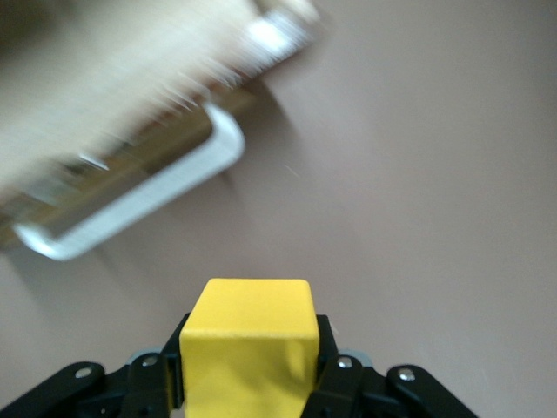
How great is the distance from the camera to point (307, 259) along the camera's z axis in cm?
39.2

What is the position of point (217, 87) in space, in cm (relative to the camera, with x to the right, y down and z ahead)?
(-4.2, -8.2, 22.3)

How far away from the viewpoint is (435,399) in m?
0.095

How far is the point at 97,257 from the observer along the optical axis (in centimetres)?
38.8

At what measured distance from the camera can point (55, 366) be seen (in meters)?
0.395

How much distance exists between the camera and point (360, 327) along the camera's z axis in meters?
0.396

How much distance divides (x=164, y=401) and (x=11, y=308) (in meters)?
0.418

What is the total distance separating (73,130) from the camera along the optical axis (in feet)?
0.750

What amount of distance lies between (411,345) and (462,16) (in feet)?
1.264

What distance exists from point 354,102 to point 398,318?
0.257 m

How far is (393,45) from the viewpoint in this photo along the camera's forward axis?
382 millimetres

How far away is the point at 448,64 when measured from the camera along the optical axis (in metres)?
0.383

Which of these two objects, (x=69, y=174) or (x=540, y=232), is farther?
(x=540, y=232)

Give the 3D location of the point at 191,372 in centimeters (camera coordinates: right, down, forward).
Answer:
(-3.2, 5.8, 12.0)

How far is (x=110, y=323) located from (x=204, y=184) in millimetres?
198

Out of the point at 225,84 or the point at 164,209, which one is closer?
the point at 225,84

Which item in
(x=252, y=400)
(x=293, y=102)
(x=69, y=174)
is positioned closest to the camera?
(x=252, y=400)
